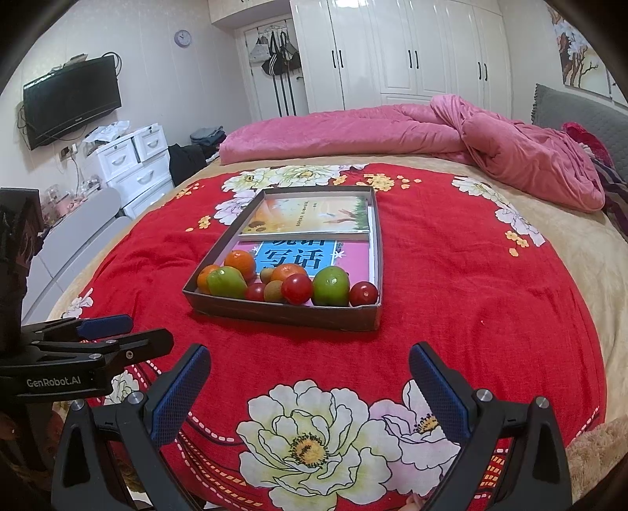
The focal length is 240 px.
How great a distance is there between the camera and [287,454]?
0.498ft

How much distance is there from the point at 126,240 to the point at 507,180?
1000mm

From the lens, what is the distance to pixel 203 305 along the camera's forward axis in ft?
0.849

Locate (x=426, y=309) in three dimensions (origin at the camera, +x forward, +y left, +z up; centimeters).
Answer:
(23.1, -12.0, -3.6)

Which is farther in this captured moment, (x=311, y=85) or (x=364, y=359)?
(x=311, y=85)

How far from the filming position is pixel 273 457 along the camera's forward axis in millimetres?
151

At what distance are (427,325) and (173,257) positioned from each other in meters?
0.405

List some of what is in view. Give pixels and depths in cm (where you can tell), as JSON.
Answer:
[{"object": "shallow grey cardboard tray", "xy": [283, 313], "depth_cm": 23.3}, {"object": "wall television", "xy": [73, 100]}]

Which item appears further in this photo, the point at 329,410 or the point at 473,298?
the point at 473,298

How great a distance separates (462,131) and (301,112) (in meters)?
2.899

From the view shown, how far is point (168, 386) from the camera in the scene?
7.0 centimetres

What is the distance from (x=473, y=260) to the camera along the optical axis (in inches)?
10.81

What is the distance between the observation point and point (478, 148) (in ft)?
1.643

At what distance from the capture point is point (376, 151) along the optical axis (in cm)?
70.1

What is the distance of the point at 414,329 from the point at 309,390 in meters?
0.115

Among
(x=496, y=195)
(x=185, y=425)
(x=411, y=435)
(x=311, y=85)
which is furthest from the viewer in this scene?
(x=311, y=85)

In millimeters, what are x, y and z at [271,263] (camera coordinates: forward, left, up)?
(324, 55, 16)

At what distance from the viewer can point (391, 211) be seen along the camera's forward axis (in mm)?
389
